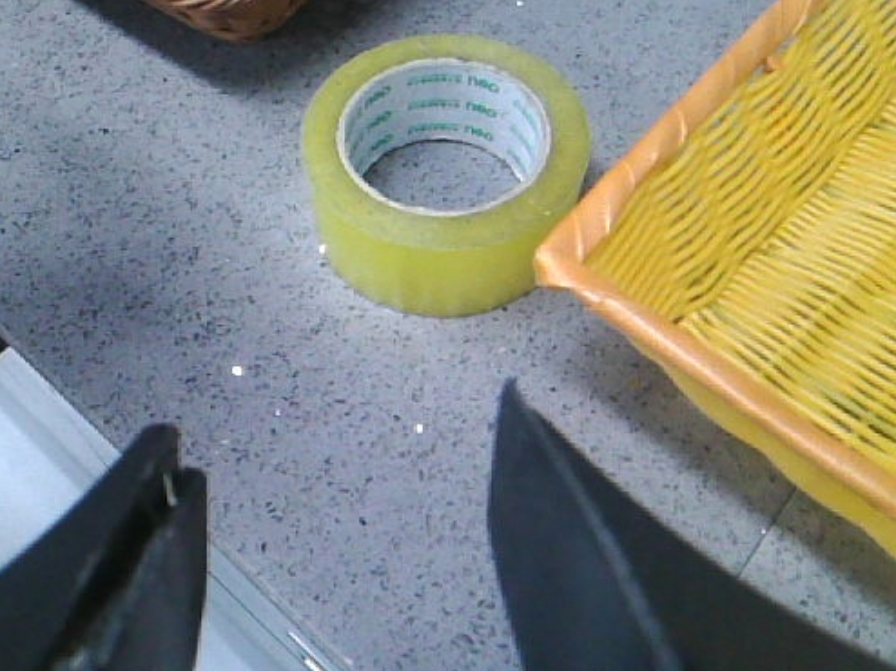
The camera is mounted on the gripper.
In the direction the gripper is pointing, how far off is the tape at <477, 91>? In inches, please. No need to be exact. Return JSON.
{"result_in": 11}
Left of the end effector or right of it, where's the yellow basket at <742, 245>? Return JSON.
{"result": "right"}
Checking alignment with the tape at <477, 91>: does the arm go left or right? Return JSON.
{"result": "right"}
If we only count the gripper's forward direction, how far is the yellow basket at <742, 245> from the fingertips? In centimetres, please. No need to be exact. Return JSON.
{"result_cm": 21}
